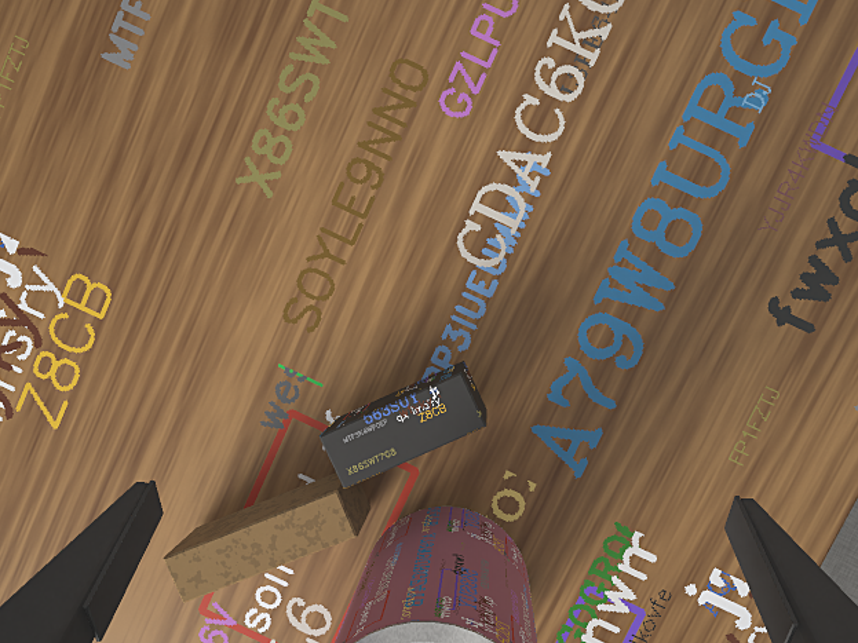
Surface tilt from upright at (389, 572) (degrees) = 0
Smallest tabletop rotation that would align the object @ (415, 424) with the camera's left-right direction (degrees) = 25
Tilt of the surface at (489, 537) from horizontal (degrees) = 90
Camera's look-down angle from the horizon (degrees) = 84
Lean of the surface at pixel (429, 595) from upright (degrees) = 0
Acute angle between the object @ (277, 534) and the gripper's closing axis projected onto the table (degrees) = 24
